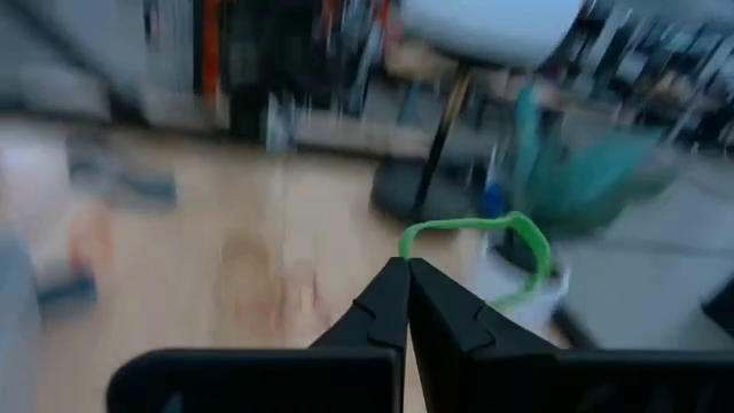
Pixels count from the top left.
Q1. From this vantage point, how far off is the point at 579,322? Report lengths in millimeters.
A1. 405

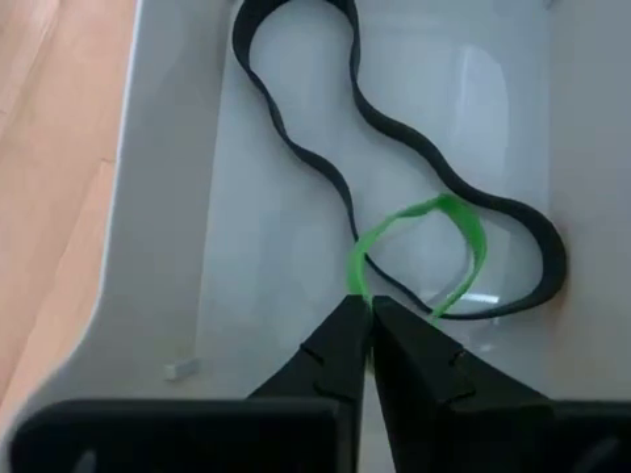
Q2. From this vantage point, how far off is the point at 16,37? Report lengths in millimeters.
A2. 188

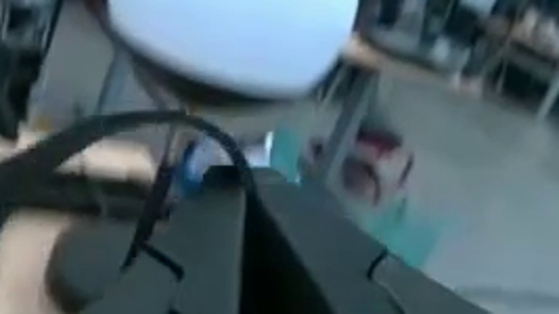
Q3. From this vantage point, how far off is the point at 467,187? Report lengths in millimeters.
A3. 4197

